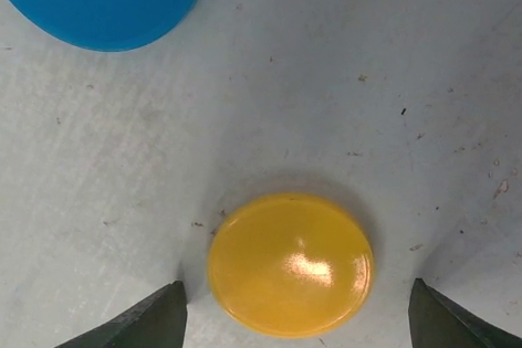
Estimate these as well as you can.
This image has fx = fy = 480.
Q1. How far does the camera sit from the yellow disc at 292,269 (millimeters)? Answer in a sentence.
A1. The camera sees the yellow disc at 292,269 at a depth of 143mm.

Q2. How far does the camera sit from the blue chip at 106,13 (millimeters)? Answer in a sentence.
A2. The camera sees the blue chip at 106,13 at a depth of 108mm.

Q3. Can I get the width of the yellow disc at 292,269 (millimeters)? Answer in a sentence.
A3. A grasp on the yellow disc at 292,269 requires a jaw opening of about 49mm.

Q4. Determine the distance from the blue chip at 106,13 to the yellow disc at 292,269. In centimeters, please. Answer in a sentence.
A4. The estimated distance from the yellow disc at 292,269 to the blue chip at 106,13 is 8cm.

